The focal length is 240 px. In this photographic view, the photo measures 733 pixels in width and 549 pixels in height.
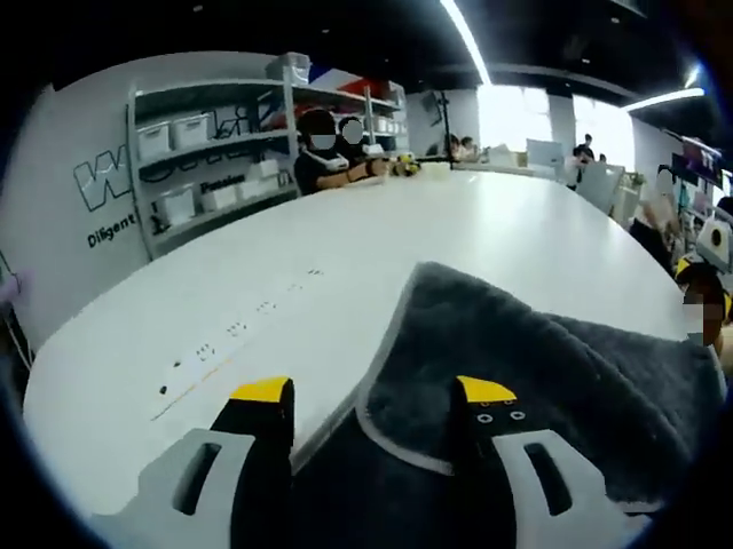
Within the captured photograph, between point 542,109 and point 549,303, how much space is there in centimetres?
602.3

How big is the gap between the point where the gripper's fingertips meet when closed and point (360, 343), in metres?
0.066

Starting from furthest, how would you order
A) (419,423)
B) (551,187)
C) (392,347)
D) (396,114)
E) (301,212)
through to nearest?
(396,114) > (551,187) > (301,212) > (392,347) > (419,423)

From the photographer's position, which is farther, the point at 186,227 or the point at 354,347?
the point at 186,227

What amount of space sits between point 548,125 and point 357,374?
240.34 inches

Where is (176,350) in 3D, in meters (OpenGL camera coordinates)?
(-0.203, -0.081, -0.185)

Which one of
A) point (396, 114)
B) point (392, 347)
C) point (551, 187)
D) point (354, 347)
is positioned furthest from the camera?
point (396, 114)

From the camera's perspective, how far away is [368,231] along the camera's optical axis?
1.466 ft

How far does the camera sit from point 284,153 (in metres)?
2.657

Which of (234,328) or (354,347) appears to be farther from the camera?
(234,328)

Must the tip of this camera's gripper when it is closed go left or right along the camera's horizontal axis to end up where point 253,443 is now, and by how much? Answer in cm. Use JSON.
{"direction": "left", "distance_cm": 3.7}

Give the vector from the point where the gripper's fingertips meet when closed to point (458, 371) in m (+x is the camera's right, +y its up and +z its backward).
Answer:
(0.054, -0.007, -0.004)

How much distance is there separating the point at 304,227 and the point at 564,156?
5.846 m

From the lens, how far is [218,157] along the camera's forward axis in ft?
6.341

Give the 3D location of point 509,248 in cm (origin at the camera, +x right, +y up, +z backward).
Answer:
(20.8, 3.8, -32.2)

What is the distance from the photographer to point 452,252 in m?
0.327

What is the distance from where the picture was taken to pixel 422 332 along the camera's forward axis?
147mm

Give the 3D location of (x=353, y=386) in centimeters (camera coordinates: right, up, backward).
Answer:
(-1.2, -7.6, -15.2)

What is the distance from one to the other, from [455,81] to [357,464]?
6.214m

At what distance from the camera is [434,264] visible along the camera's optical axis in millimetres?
179

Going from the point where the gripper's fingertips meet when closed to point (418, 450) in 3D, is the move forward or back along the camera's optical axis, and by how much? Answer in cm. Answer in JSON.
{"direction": "back", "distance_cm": 3.1}

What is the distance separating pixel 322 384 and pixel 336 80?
4.328 metres

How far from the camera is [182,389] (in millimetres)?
142

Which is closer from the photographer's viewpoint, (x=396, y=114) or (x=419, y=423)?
(x=419, y=423)

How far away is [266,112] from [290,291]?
2.970 meters

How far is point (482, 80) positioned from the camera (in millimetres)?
3341

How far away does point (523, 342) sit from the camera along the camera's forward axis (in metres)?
0.124
